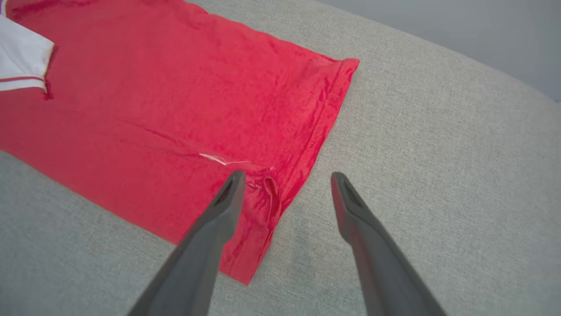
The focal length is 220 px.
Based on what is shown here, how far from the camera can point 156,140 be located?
0.692ft

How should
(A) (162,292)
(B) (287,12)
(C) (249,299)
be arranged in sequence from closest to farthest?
(A) (162,292) → (C) (249,299) → (B) (287,12)

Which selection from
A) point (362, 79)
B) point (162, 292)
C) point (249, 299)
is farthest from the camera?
point (362, 79)

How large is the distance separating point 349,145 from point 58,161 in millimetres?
295

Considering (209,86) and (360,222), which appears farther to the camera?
(209,86)

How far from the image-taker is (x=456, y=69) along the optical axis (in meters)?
0.269

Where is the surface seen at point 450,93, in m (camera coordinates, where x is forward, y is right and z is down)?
(0.250, 0.205, -0.076)

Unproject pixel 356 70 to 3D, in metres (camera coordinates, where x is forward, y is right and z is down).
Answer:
(0.250, 0.090, -0.102)

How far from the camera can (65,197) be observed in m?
0.200

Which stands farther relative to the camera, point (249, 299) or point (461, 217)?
point (461, 217)

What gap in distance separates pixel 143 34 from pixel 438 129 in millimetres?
357

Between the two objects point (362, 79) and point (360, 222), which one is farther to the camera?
point (362, 79)

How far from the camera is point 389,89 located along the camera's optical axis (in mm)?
244

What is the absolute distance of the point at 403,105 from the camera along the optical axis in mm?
237

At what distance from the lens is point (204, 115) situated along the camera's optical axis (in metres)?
0.219

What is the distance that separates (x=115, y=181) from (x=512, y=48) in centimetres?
65.4

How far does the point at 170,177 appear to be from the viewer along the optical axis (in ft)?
0.658

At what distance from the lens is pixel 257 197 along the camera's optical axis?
194 mm

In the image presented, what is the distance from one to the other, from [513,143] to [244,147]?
0.304 meters

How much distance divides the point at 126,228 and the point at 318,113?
213 mm

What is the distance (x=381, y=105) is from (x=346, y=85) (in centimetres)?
4.7

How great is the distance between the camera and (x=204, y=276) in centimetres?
6.3

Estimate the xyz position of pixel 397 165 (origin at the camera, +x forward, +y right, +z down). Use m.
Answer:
(0.215, 0.119, 0.008)
